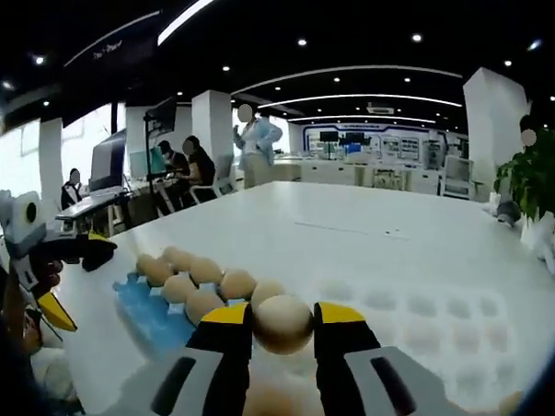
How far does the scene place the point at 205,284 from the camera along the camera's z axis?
21.5cm

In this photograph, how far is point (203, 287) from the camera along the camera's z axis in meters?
0.21

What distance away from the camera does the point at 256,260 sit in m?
0.34

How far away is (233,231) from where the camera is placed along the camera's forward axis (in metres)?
0.49

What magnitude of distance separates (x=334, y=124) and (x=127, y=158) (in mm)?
6139

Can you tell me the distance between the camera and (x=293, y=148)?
20.158 feet

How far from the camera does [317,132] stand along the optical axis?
584.9 cm

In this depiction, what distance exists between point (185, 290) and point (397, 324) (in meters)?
0.23

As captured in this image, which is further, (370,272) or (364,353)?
(370,272)

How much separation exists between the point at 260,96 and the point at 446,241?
6061 mm

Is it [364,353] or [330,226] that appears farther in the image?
[330,226]

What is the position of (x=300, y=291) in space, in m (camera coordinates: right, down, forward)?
(0.026, 0.096, 0.209)

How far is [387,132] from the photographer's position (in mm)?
5548

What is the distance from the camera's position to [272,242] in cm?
41.3

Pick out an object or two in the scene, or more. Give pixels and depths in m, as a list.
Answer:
- table [372,251]: 0.342 m
- blue tray [149,308]: 0.175 m

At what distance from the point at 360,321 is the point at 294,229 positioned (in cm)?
40.1

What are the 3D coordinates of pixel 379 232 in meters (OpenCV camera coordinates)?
(0.249, 0.059, 0.426)

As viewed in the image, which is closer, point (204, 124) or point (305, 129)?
point (204, 124)
